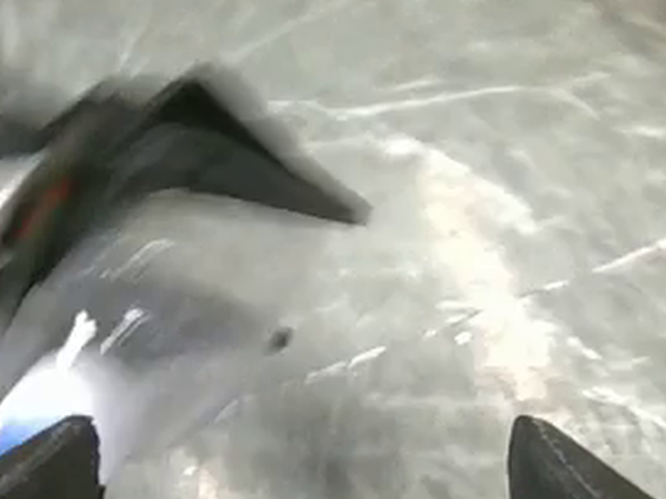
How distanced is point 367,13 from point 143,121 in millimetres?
348

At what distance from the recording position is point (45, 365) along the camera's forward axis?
232 mm

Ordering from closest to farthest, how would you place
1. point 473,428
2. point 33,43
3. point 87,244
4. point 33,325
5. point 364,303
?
point 33,325
point 87,244
point 473,428
point 364,303
point 33,43

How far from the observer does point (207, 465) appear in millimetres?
506

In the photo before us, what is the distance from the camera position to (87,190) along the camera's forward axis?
266 millimetres

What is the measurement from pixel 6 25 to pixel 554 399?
436mm

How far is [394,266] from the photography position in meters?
0.531

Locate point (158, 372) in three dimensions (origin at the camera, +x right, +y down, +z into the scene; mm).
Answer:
(-45, 32, 249)

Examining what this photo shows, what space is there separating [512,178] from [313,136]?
119mm

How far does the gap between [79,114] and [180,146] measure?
30mm

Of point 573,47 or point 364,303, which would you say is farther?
point 573,47

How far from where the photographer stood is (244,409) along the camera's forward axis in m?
0.514

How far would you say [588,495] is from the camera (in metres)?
0.106

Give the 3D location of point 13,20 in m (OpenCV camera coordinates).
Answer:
(-0.214, -0.152, 0.658)

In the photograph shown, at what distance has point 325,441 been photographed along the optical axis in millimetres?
498

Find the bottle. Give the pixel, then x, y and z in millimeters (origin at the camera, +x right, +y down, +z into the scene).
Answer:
(121,355), at (-53, 27, 242)

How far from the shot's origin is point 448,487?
47.6cm

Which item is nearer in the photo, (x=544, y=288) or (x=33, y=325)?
(x=33, y=325)
